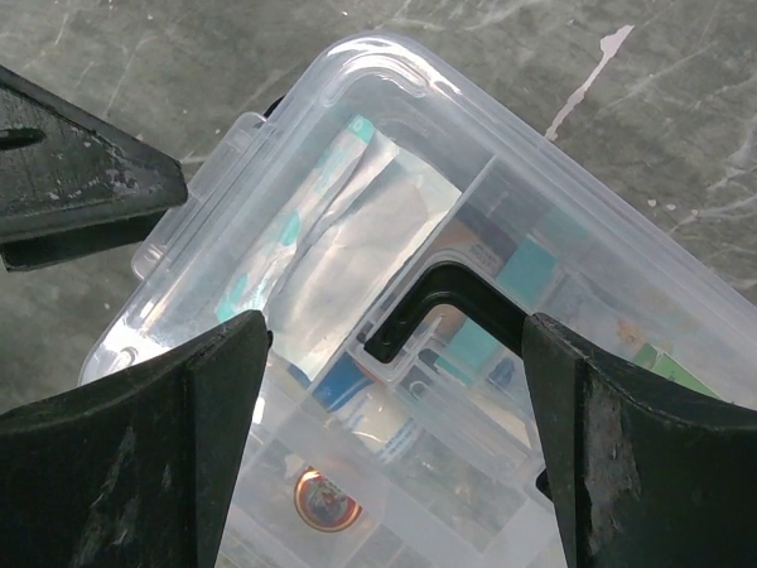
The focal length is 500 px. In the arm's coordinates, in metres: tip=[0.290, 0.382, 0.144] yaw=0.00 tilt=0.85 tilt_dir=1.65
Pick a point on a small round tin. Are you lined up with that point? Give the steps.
Small round tin: at (323, 505)
Spot straight below the gripper: (404, 314)
Offset right in the picture: about -0.032 m
Offset up in the picture: about -0.073 m
Picture right, in the arm's axes = (cos(yaw), sin(yaw)) = (cos(0.00), sin(0.00)) = (1.000, 0.000)
Picture up, in the arm's axes = (-sin(yaw), cos(yaw)) = (0.000, 1.000)
Move = offset right * picture right + offset up * picture up = -0.032 * (1.000, 0.000) + (-0.073) * (0.000, 1.000) = (-0.032, -0.073) m
Goal = tip + move = (0.290, 0.382) + (-0.032, -0.073) = (0.258, 0.309) m
Distance to move = sqrt((-0.032)^2 + (-0.073)^2) = 0.080 m
Lined up (within 0.02 m)? 0.080 >= 0.02, so no
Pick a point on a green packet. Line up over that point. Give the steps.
Green packet: at (649, 356)
Spot straight below the gripper: (404, 314)
Offset right in the picture: about 0.076 m
Offset up in the picture: about -0.013 m
Picture right, in the arm's axes = (cos(yaw), sin(yaw)) = (cos(0.00), sin(0.00)) = (1.000, 0.000)
Picture up, in the arm's axes = (-sin(yaw), cos(yaw)) = (0.000, 1.000)
Move = offset right * picture right + offset up * picture up = 0.076 * (1.000, 0.000) + (-0.013) * (0.000, 1.000) = (0.076, -0.013) m
Goal = tip + move = (0.290, 0.382) + (0.076, -0.013) = (0.366, 0.369) m
Distance to move = sqrt(0.076^2 + (-0.013)^2) = 0.077 m
Lined up to begin with (within 0.02 m)? 0.077 >= 0.02, so no
